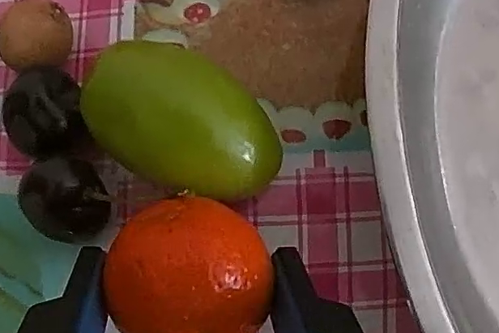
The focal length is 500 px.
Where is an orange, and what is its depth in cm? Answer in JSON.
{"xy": [188, 270], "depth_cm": 10.2}
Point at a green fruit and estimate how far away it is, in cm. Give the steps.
Location: (170, 116)
Endpoints: (89, 75), (278, 169)
Span in the image = sqrt((278 - 89)**2 + (169 - 75)**2) = 211 px
Physical span ~ 5.6 cm
Depth = focal length * physical span / span in the image = 500 * 5.6 / 211 = 13.3 cm
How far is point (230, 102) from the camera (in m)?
0.12
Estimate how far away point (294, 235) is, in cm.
14.2
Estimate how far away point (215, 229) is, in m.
0.11
